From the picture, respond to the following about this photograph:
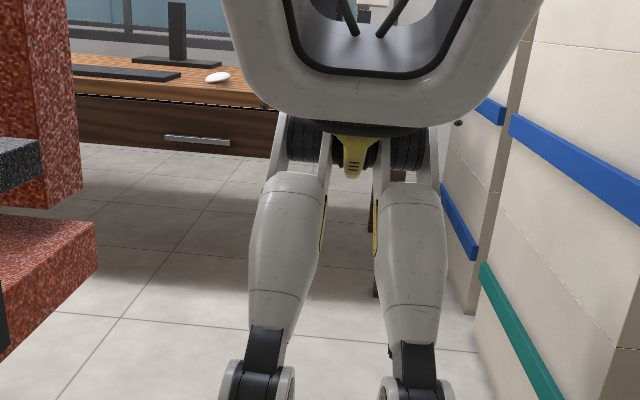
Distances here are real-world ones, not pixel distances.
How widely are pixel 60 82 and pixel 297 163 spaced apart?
271.5 cm

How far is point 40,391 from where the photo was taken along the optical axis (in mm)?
1304

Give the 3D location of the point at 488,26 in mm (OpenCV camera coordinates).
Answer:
(198, -204, 581)

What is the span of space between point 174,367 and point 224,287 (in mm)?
467

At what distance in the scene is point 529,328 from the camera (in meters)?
1.219

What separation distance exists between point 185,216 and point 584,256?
1918 millimetres

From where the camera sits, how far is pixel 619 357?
86.0 centimetres

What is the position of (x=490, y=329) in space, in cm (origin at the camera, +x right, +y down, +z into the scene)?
(51.9, 39.4, 150.3)

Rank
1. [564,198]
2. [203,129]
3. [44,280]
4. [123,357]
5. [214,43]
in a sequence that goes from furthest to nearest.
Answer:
1. [214,43]
2. [203,129]
3. [123,357]
4. [564,198]
5. [44,280]

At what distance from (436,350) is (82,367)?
106.8cm

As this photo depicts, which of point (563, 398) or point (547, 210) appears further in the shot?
point (547, 210)

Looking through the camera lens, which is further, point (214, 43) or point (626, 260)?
point (214, 43)

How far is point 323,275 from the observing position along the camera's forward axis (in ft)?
6.594

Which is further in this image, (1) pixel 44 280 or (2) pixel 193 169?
(2) pixel 193 169

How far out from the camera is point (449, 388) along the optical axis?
64.1 centimetres

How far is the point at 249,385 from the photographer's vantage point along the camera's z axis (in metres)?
0.630

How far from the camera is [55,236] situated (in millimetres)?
874

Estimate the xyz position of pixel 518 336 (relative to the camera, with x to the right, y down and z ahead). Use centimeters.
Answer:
(49.8, 34.2, 123.8)

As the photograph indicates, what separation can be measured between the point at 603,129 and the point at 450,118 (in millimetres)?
445

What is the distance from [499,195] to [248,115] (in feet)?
2.869

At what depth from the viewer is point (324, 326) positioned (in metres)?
1.675

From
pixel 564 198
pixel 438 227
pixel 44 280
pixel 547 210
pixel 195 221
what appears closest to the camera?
pixel 438 227

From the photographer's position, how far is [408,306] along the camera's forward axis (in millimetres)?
681
